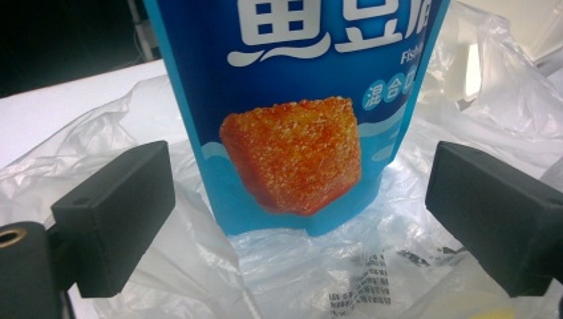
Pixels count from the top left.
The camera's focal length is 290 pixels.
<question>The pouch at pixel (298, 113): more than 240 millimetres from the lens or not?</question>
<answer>No.</answer>
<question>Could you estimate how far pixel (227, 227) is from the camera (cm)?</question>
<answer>~19.1 centimetres.</answer>
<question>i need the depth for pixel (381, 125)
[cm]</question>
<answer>~16.9 centimetres.</answer>
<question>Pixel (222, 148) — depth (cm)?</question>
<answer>~14.7 centimetres.</answer>
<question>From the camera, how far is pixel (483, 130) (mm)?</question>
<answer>~219 millimetres.</answer>
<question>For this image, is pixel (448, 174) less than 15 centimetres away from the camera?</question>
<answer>Yes.</answer>
